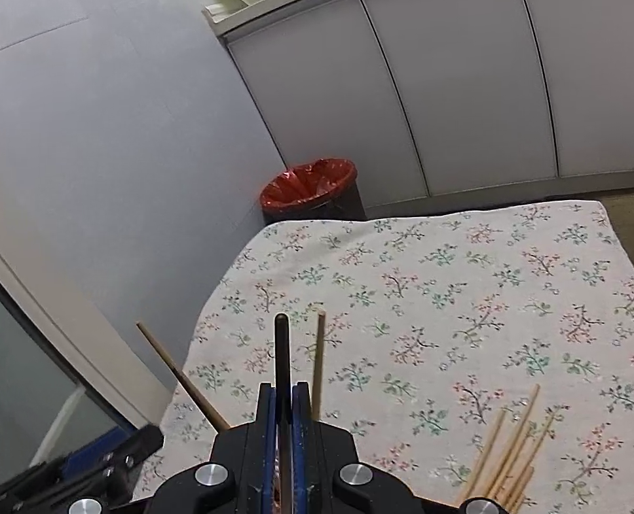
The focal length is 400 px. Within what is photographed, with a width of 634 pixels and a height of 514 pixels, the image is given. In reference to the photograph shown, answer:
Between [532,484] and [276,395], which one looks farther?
[532,484]

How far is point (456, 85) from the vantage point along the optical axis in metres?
0.949

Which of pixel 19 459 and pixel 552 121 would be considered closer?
pixel 19 459

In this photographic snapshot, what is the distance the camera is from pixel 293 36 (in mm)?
974

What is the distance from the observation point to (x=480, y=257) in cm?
52.7

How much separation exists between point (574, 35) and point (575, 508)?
103.2 cm

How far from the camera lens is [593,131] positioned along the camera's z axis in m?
0.893

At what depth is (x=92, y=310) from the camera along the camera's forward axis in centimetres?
44.1

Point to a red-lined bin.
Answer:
(308,187)

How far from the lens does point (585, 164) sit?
0.957m

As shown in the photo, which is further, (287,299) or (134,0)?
(134,0)

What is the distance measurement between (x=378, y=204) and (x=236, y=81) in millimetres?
560

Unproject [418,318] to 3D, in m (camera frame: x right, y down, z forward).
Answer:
(0.126, 0.074, 0.488)

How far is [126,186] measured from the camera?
67.4 cm

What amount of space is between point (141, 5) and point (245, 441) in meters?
0.986

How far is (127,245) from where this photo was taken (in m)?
0.660

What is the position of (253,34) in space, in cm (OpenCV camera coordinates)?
(-16.2, -62.3, 99.3)

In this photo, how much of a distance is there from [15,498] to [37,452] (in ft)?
0.877
